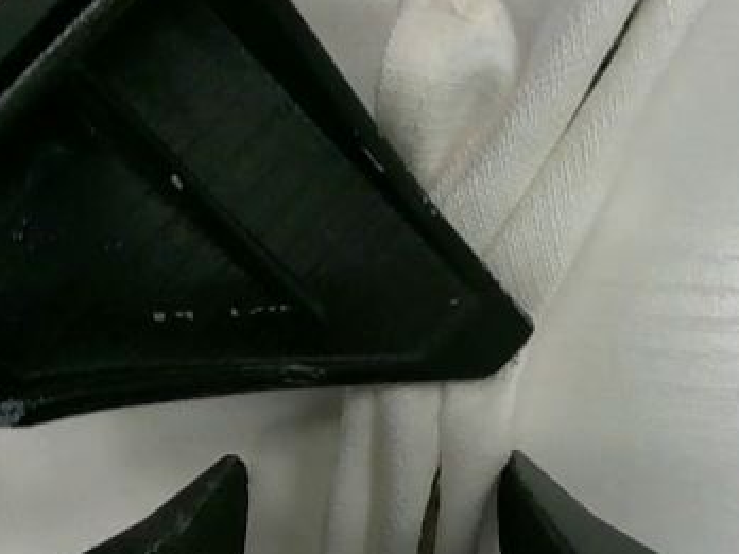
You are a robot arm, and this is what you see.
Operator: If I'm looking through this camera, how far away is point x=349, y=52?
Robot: about 177 millimeters
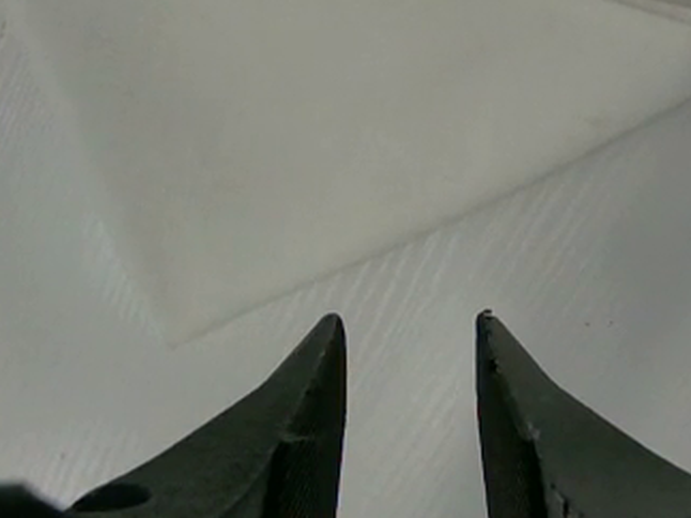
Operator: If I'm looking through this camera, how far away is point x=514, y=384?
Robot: about 110 millimeters
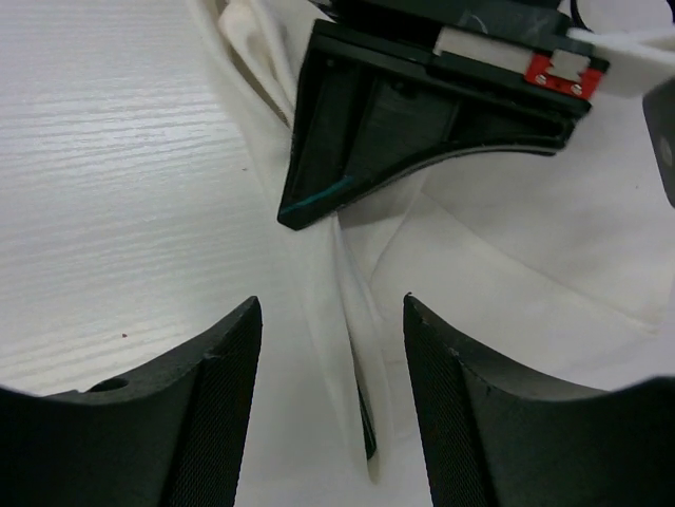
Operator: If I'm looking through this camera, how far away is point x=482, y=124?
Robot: about 141 millimeters
